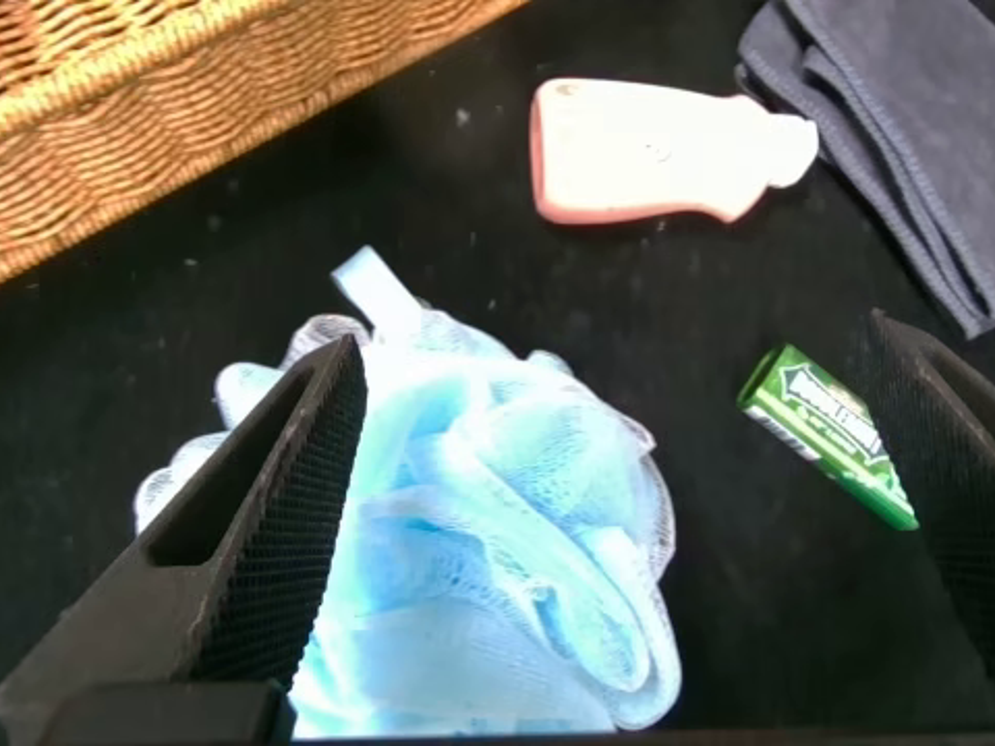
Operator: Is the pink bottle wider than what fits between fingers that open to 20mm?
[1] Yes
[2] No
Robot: 1
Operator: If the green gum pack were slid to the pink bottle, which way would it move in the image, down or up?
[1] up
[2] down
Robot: 1
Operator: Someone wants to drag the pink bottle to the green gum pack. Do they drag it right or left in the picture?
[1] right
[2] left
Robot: 1
